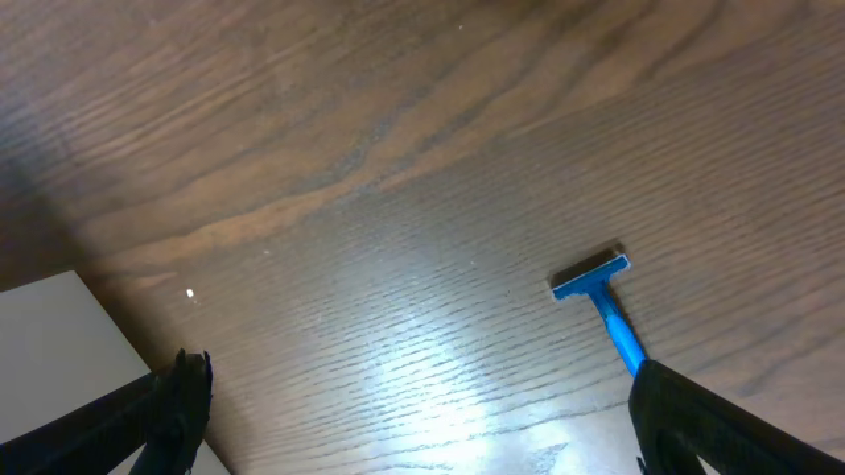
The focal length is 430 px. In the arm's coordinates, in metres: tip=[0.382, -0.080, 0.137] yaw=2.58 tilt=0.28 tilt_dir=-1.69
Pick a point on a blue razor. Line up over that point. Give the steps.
Blue razor: at (585, 279)
Where the gripper would land: (452, 250)
Error right in the picture: about 0.071 m
Error up in the picture: about -0.012 m
Picture right, in the arm's axes = (cos(yaw), sin(yaw)) = (cos(2.58), sin(2.58)) = (-0.846, 0.533)
Picture up, in the arm's axes = (-sin(yaw), cos(yaw)) = (-0.533, -0.846)
Move = error right * picture right + error up * picture up = 0.071 * (-0.846, 0.533) + (-0.012) * (-0.533, -0.846) = (-0.054, 0.048) m
New position = tip + move = (0.382, -0.080) + (-0.054, 0.048) = (0.328, -0.032) m
Length of the move = sqrt((-0.054)^2 + 0.048^2) = 0.072 m
Lined up to begin with (within 0.02 m)? 0.072 >= 0.02, so no
